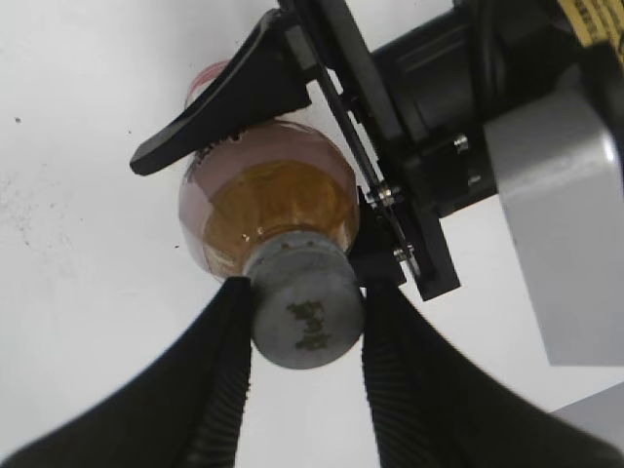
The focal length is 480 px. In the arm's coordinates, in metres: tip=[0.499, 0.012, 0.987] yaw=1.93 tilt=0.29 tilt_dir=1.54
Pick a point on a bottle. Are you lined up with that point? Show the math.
Bottle: pixel (269, 199)
Going straight down, the gripper lands at: (309, 316)
Offset right in the image ≈ -0.003 m
Offset up in the image ≈ 0.018 m
Image right, in the arm's axes = (cos(yaw), sin(yaw)) = (cos(1.93), sin(1.93)) = (-0.352, 0.936)
Image up, in the arm's axes = (-sin(yaw), cos(yaw)) = (-0.936, -0.352)
Move = offset right * image right + offset up * image up = -0.003 * (-0.352, 0.936) + 0.018 * (-0.936, -0.352) = (-0.016, -0.009) m
Target = tip + move = (0.499, 0.012) + (-0.016, -0.009) = (0.483, 0.003) m
Distance to move = sqrt((-0.016)^2 + (-0.009)^2) = 0.018 m
Lined up (within 0.02 m)? 0.018 < 0.02, so yes
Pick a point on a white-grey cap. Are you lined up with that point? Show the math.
White-grey cap: pixel (308, 309)
Going straight down, the gripper lands at: (309, 316)
Offset right in the image ≈ -0.002 m
Offset up in the image ≈ 0.009 m
Image right, in the arm's axes = (cos(yaw), sin(yaw)) = (cos(1.93), sin(1.93)) = (-0.352, 0.936)
Image up, in the arm's axes = (-sin(yaw), cos(yaw)) = (-0.936, -0.352)
Move = offset right * image right + offset up * image up = -0.002 * (-0.352, 0.936) + 0.009 * (-0.936, -0.352) = (-0.008, -0.005) m
Target = tip + move = (0.499, 0.012) + (-0.008, -0.005) = (0.491, 0.007) m
Distance to move = sqrt((-0.008)^2 + (-0.005)^2) = 0.009 m
Lined up (within 0.02 m)? 0.009 < 0.02, so yes
